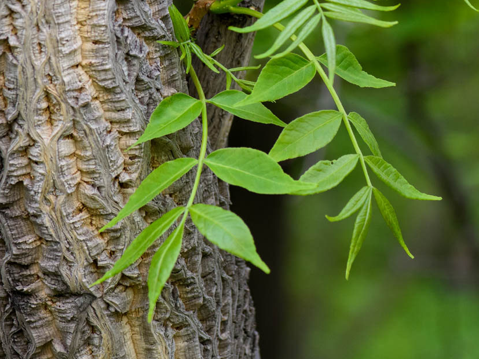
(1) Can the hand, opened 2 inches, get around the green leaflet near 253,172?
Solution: yep
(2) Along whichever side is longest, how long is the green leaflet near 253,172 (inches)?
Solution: 2.6 inches
